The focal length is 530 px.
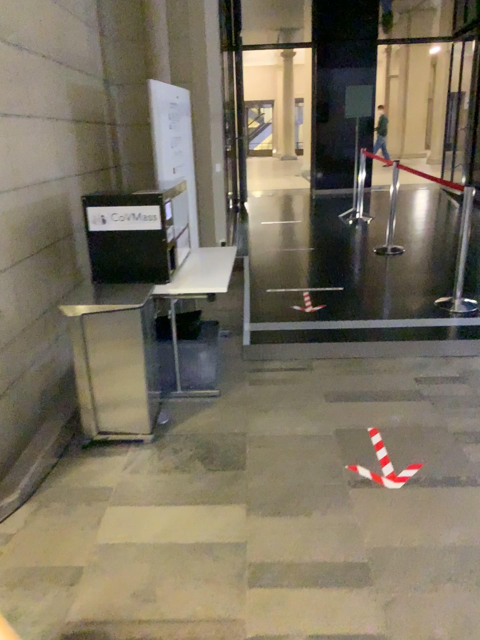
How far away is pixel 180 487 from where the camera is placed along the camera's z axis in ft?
7.90

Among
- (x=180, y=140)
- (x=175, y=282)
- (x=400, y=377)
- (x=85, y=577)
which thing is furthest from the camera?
(x=180, y=140)

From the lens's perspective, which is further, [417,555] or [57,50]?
[57,50]

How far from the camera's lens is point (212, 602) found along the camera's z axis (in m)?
1.80

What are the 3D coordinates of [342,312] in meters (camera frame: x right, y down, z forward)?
(0.86, 0.00, 4.46)

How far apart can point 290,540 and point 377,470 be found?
623 millimetres

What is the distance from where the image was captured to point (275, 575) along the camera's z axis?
1.91 meters

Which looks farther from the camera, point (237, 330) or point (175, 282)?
point (237, 330)

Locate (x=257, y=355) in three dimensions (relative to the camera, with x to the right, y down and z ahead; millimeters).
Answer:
(133, 301, 3822)

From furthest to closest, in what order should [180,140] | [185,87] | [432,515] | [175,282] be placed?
[185,87] > [180,140] > [175,282] > [432,515]

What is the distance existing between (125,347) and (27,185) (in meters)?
1.21

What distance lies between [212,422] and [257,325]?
4.67 feet

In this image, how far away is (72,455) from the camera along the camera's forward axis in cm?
269

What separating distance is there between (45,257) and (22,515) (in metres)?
1.66

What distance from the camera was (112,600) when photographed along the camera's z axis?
1825mm

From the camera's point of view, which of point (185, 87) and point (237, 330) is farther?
point (185, 87)

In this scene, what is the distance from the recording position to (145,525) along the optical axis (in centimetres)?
218

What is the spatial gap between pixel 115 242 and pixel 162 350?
2.41ft

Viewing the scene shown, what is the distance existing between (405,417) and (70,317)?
1846 mm

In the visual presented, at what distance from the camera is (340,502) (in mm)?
2271

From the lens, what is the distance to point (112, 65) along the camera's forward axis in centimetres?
466

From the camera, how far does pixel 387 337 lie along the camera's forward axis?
4023mm

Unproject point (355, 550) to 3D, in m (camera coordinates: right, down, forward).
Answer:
(0.44, 0.89, 2.01)
